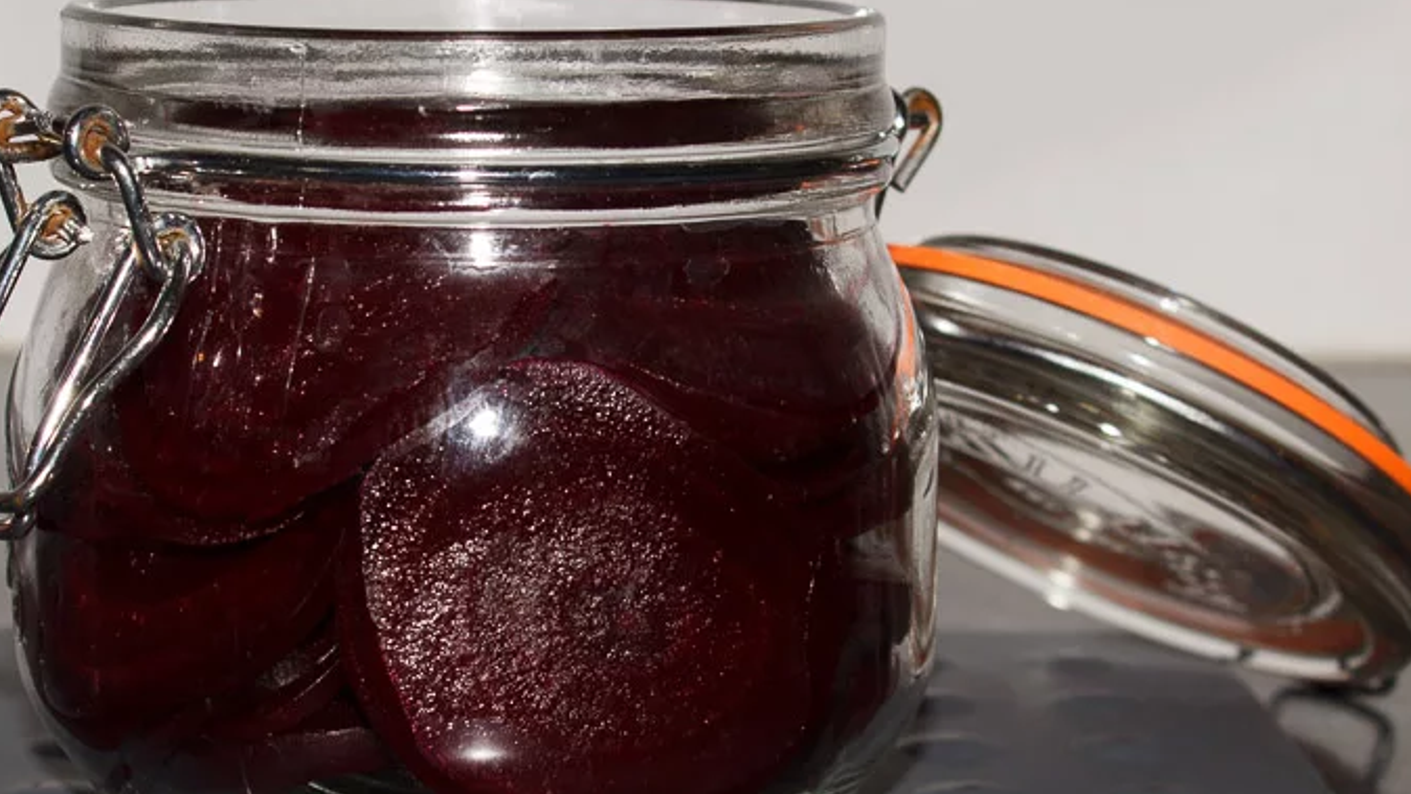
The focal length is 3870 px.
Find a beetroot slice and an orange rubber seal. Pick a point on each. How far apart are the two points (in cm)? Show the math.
Beetroot slice: at (578, 610), depth: about 41.9 cm
Orange rubber seal: at (1208, 361), depth: about 49.8 cm
Difference across the image: about 8.5 cm
Depth difference = 49.8 - 41.9 = 7.9 cm
Distance = sqrt(difference across the image^2 + depth difference^2) = sqrt(8.5^2 + 7.9^2) = 11.6 cm
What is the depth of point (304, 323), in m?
0.425
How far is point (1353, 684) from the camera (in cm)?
55.7
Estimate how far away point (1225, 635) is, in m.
0.557
